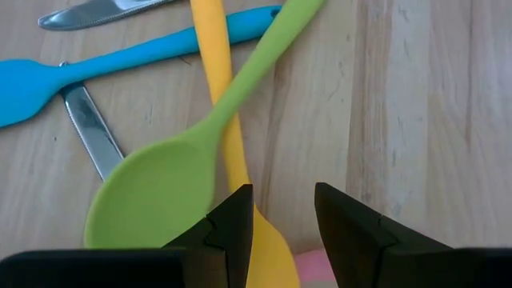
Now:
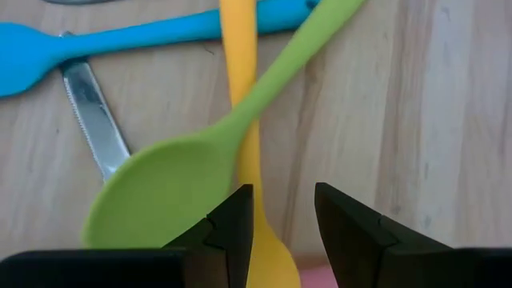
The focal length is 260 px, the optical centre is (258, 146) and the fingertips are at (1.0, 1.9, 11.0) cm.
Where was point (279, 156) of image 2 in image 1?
[253, 152]
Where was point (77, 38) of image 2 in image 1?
[72, 66]
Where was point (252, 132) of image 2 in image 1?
[232, 127]
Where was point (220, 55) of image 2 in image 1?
[197, 64]
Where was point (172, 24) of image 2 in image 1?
[153, 43]
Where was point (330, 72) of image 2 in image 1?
[296, 73]
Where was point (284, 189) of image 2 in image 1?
[259, 180]
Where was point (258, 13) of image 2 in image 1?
[228, 25]
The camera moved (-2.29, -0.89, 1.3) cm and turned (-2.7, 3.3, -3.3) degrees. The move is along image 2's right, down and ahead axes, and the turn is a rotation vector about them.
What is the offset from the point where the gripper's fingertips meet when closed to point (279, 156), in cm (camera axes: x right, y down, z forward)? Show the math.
In image 1: (253, 152)
Lens distortion: small
Without the rotation = (253, 152) rotated by (2.7, -3.3, 3.3) degrees = (238, 139)
Parallax in x = 238 − 279 = -41 px
Pixels from centre = 238 − 258 = -20 px
Depth = (focal length × move right − pixels from centre × move ahead) / parallax = (260 × (-2.29) − (-20) × 1.3) / (-41) = (-595.4 − (-26)) / (-41) = -569.4 / (-41) = 13.9 cm
Right of the camera = (x − centre x) × depth / focal length = (279 − 258) × 13.9 / 260 = 1.1 cm
Down from the camera = (y − centre y) × depth / focal length = (156 − 146) × 13.9 / 260 = 0.5 cm
Offset = (right, down, depth) − fingertips = (1.1, 0.5, 13.9) − (1.0, 1.9, 11.0) = (0.1, -1.4, 2.9) cm
Would closing now pinch that exact spot? no
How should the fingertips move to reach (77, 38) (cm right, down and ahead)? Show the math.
In image 1: (72, 66)
Lens distortion: small
Without the rotation = (72, 66) rotated by (2.7, -3.3, 3.3) degrees = (51, 37)
Parallax in x = 51 − 77 = -26 px
Pixels from centre = 51 − 258 = -207 px
Depth = (focal length × move right − pixels from centre × move ahead) / parallax = (260 × (-2.29) − (-207) × 1.3) / (-26) = (-595.4 − (-269.1)) / (-26) = -326.3 / (-26) = 12.6 cm
Right of the camera = (x − centre x) × depth / focal length = (77 − 258) × 12.6 / 260 = -8.8 cm
Down from the camera = (y − centre y) × depth / focal length = (38 − 146) × 12.6 / 260 = -5.2 cm
Offset = (right, down, depth) − fingertips = (-8.8, -5.2, 12.6) − (1.0, 1.9, 11.0) = (-9.8, -7.1, 1.6) cm
Would closing now pinch that exact spot? no
